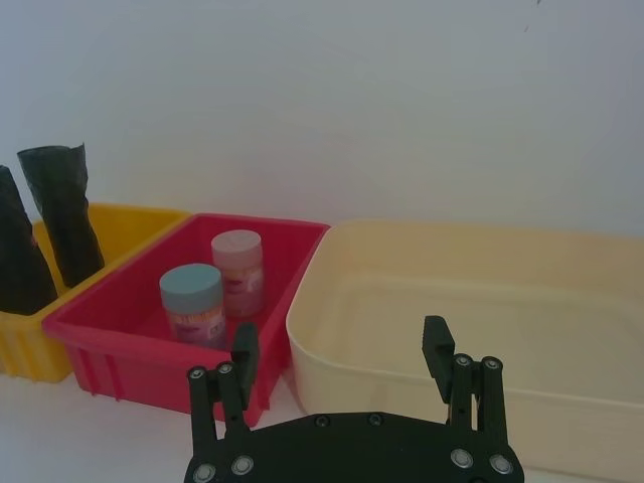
d(the cream tub near (473,303), the point at (587,156)): 19.5cm
estimated depth of the cream tub near (473,303): 41.1cm
3D dist the point at (63,288) to the point at (533,154): 54.6cm
the point at (367,44) depth value: 40.6cm
shallower of the point at (235,198) and the point at (443,276): the point at (443,276)
the point at (387,134) depth from viewpoint: 44.7cm
